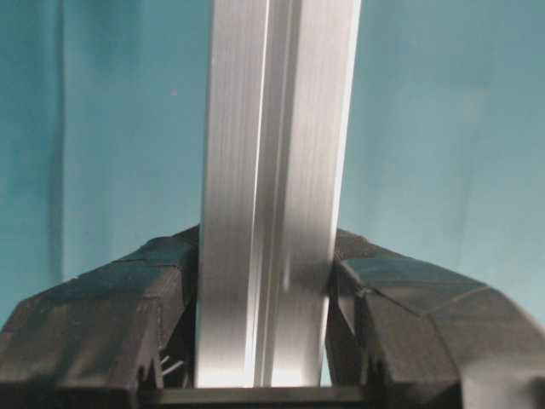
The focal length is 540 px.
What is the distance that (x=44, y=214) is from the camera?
0.416 meters

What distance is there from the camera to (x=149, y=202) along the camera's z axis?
41.9 cm

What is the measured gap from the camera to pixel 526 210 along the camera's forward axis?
0.437m

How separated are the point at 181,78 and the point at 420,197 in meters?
0.209

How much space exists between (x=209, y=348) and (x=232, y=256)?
22mm

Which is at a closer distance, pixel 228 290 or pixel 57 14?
pixel 228 290

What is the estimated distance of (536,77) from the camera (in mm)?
421

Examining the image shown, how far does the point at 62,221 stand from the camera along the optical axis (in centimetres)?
41.8

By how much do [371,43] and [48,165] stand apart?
265 mm

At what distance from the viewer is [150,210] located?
420 mm

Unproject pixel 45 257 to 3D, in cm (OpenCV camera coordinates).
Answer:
(-16.9, 4.5, 42.1)

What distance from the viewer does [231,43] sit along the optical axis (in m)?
0.110

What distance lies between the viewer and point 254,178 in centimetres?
11.5

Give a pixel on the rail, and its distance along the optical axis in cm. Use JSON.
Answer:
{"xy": [272, 170], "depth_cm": 11.8}

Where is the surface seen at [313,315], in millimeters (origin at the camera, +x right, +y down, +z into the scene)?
(11, 26, 121)

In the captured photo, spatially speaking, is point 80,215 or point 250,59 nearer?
point 250,59
